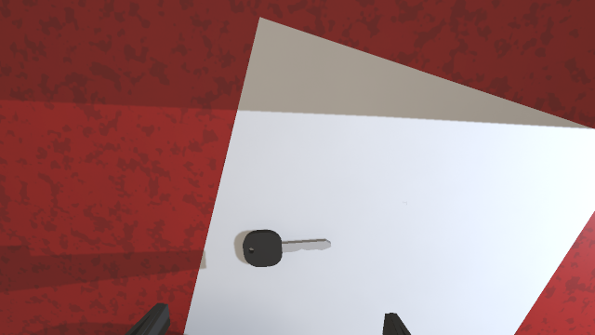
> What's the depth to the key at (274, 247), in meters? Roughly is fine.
0.17
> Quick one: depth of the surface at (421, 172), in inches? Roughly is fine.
6
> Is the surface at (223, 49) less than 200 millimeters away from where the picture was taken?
yes
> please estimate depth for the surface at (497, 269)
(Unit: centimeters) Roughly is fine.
18
